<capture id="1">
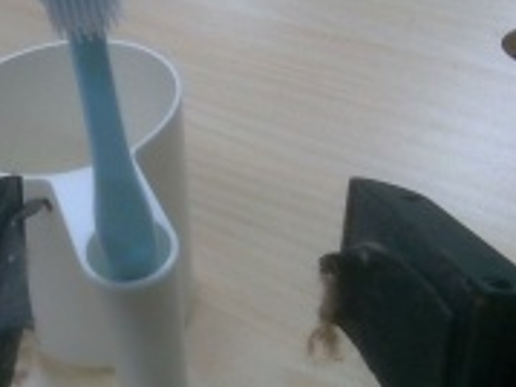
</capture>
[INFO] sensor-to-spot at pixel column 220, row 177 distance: 0.30 m
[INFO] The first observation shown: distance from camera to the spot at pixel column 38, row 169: 0.23 m
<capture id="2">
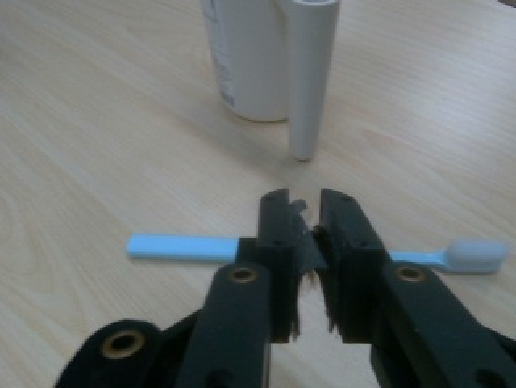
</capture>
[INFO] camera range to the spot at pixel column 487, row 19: 0.30 m
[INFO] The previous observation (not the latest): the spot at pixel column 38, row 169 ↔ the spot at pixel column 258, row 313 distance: 0.10 m
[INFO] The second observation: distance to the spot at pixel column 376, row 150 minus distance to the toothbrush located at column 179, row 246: 0.04 m
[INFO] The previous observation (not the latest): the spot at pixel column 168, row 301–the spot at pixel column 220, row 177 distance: 0.17 m
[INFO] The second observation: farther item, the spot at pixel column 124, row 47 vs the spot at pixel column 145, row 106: the spot at pixel column 124, row 47
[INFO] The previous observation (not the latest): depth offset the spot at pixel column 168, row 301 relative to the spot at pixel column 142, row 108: -0.07 m
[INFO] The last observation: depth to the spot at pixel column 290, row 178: 0.21 m
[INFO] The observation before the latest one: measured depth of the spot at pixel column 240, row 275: 0.26 m
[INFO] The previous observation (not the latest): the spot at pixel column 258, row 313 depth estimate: 0.25 m
